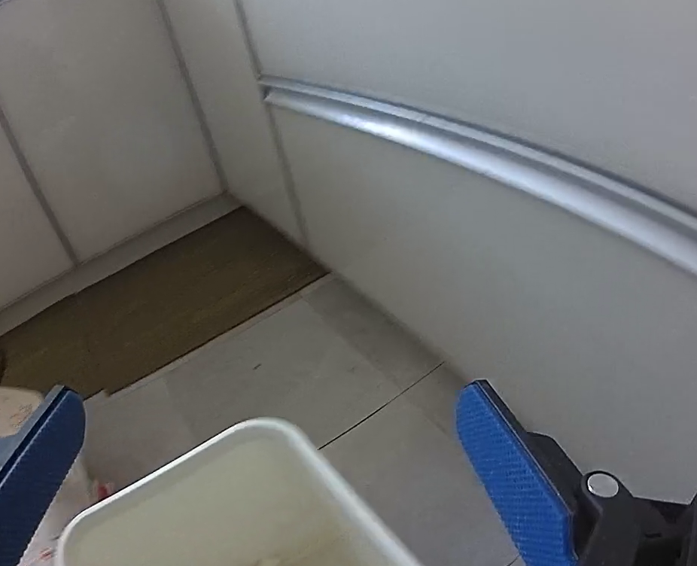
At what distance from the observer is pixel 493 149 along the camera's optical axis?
0.344 m

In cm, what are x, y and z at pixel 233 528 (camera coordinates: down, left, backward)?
(23.3, 9.9, -38.4)

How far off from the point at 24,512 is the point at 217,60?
79.3 cm

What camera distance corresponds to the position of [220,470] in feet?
1.129

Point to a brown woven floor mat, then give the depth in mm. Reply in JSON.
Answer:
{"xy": [160, 306], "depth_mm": 909}

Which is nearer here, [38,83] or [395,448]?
[395,448]

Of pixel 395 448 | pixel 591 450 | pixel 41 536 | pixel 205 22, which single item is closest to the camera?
pixel 41 536

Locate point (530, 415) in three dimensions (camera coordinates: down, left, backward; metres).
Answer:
(0.147, -0.206, -0.475)

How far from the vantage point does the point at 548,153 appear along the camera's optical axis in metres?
0.301

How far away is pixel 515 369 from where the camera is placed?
0.465 metres

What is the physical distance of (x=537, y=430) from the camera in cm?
47.7

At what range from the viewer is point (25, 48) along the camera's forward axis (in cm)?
65.8

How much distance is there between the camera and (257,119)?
70.5cm

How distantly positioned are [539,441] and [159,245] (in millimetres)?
1105

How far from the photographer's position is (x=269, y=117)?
2.182ft

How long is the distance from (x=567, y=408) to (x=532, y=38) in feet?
1.087

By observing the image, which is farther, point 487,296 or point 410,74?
point 487,296

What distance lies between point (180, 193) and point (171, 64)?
30.7 cm
